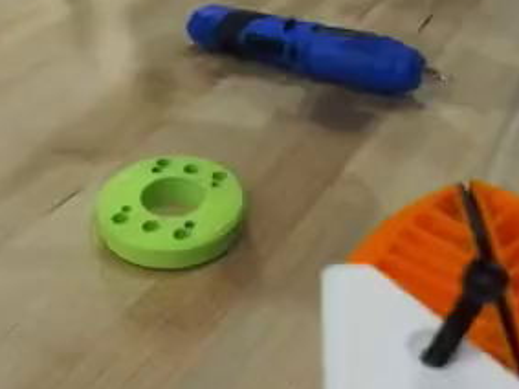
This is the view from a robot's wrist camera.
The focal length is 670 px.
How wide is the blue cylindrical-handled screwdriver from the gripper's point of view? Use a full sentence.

A gripper closing on the blue cylindrical-handled screwdriver needs an opening of about 4.4 cm.

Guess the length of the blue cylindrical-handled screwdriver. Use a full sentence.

At its longest, the blue cylindrical-handled screwdriver measures roughly 22.4 cm.

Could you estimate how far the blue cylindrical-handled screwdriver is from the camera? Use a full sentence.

The range from the camera to the blue cylindrical-handled screwdriver is 54.0 cm.

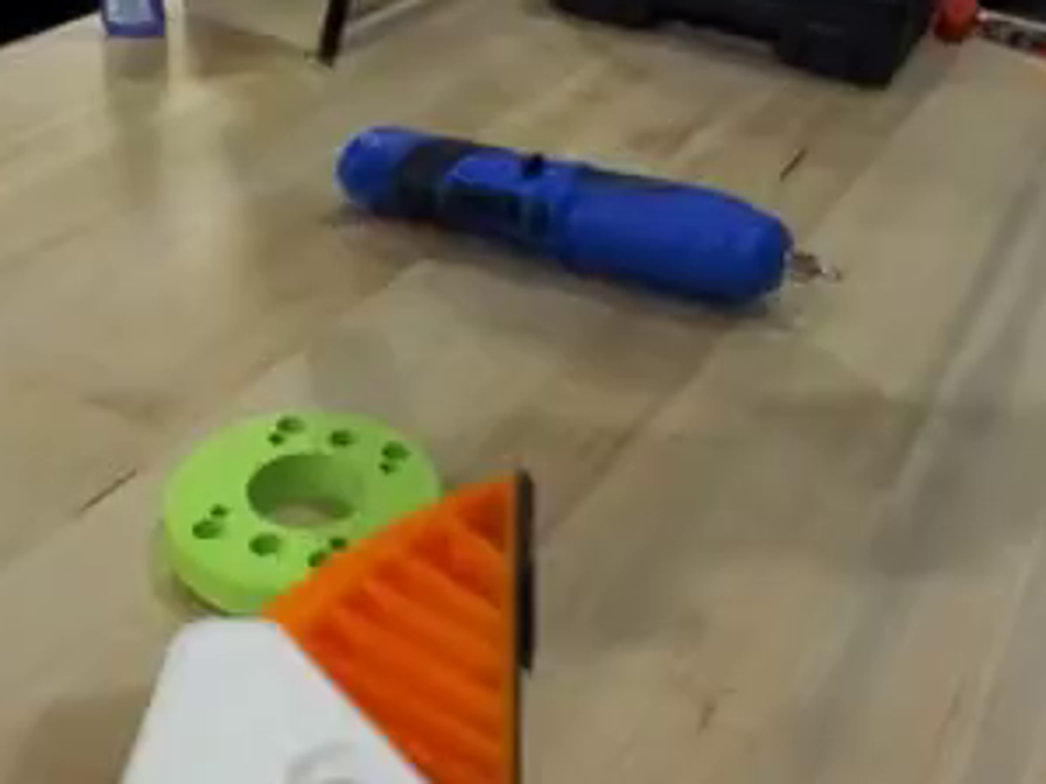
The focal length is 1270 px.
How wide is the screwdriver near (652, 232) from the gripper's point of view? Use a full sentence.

A gripper closing on the screwdriver near (652, 232) needs an opening of about 4.4 cm.

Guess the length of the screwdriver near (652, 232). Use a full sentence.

At its longest, the screwdriver near (652, 232) measures roughly 23.1 cm.

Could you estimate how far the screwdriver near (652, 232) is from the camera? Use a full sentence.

The range from the camera to the screwdriver near (652, 232) is 54.1 cm.

